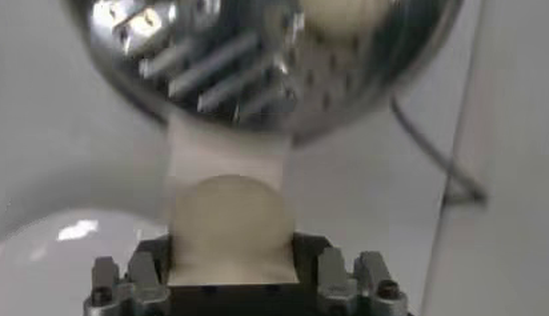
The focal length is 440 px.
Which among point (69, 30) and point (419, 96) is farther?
point (419, 96)

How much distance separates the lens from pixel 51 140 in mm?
458

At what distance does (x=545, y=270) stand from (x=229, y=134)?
311 millimetres

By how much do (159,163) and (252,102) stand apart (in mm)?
175

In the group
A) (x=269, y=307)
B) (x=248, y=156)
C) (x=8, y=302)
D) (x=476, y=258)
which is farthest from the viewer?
(x=476, y=258)

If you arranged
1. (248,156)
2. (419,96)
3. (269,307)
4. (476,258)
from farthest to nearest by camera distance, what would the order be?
(419,96), (476,258), (248,156), (269,307)

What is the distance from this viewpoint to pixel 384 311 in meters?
0.155

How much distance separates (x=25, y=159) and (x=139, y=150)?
0.124 meters

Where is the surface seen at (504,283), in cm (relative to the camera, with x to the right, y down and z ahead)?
(22.0, 12.1, 45.4)

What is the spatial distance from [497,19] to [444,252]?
0.955 feet

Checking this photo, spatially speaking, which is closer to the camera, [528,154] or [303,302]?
[303,302]

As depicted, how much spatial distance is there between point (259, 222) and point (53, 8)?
15.58 inches

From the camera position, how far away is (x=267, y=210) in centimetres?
23.4

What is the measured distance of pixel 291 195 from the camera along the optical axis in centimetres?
51.2

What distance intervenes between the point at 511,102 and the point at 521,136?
0.165 feet

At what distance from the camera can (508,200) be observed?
1.550ft

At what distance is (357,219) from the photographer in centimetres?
52.8

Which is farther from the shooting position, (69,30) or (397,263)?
(397,263)

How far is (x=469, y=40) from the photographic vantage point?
57.6cm

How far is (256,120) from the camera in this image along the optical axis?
355 mm

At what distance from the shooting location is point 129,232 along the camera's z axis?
450 mm

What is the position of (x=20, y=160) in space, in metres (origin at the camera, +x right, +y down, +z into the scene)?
(-0.278, 0.003, 0.450)

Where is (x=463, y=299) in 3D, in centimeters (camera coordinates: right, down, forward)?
(20.2, 15.3, 50.5)
